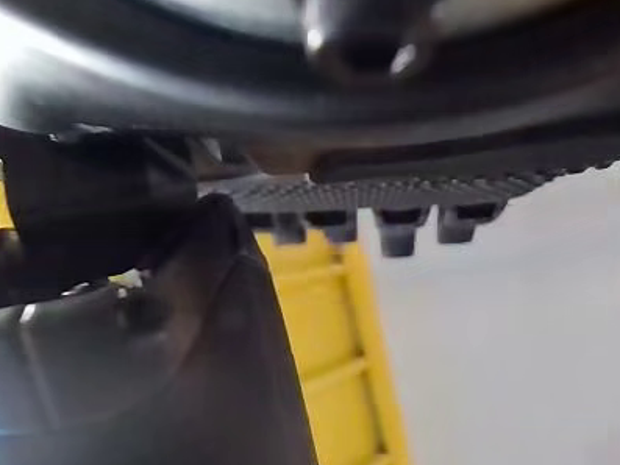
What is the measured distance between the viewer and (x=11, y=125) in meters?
0.064

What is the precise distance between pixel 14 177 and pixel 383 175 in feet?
0.172

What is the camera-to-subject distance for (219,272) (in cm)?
6.5

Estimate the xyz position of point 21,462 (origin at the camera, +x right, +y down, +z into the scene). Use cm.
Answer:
(-3.8, 3.0, 6.0)

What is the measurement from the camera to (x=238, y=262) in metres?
0.067

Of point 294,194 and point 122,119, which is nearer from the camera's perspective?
point 122,119

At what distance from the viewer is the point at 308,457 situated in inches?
3.03

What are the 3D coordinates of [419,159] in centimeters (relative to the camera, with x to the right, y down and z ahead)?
(1.6, -1.0, 7.0)

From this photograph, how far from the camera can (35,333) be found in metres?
0.055

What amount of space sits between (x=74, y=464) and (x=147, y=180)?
3.8cm

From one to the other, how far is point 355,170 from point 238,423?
0.135ft

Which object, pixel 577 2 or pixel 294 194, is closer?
pixel 577 2

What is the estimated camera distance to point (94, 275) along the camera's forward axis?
6.1 centimetres

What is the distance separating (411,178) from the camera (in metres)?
0.076

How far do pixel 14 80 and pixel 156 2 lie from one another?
0.020m

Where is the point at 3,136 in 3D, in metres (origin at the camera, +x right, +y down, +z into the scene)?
(-0.042, -0.013, 0.067)

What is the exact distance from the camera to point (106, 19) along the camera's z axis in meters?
0.054

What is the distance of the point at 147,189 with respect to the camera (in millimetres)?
63

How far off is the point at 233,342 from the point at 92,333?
1.8 centimetres

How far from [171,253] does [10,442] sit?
3.3 centimetres
